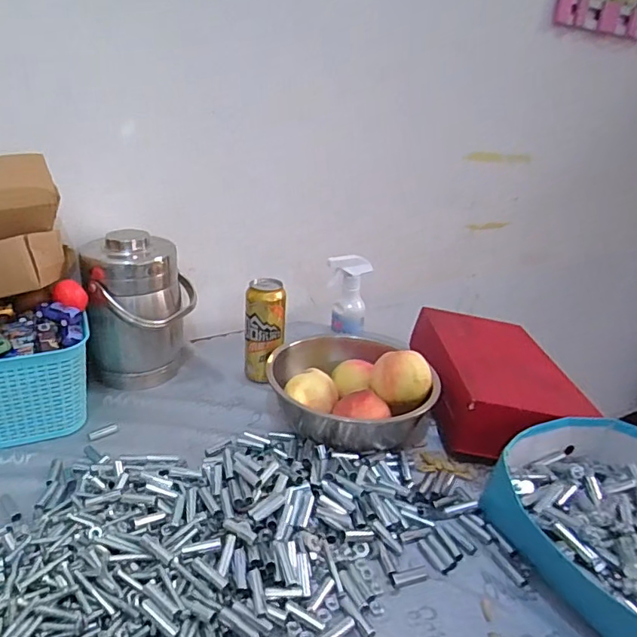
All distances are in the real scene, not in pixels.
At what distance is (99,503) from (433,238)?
3.434ft

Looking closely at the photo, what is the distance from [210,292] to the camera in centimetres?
98.5

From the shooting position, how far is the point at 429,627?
50.4cm

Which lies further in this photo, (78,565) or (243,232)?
(243,232)

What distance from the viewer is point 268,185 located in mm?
1008

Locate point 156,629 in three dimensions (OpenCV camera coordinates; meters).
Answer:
(-0.145, 0.271, 0.447)

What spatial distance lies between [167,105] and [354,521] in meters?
0.69

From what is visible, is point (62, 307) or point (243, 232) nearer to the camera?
point (62, 307)

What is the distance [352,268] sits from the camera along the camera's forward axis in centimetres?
91.6

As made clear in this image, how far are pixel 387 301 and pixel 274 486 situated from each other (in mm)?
779

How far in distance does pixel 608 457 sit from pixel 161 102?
2.693 ft

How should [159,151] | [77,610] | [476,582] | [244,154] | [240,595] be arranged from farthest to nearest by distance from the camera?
[244,154] > [159,151] > [476,582] > [240,595] > [77,610]

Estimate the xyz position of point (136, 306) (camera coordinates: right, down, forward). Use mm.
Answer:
(-292, -20, 784)

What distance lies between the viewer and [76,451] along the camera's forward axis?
65.6cm

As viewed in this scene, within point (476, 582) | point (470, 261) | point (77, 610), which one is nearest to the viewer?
point (77, 610)

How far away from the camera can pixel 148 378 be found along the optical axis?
2.737ft

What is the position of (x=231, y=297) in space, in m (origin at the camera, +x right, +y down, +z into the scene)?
(-0.179, -0.044, 1.015)

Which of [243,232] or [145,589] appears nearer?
[145,589]

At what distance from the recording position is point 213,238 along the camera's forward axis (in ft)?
3.14

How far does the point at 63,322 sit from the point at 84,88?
377mm

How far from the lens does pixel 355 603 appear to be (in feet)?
1.66

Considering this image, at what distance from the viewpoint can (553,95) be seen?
4.363ft

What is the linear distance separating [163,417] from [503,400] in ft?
1.55
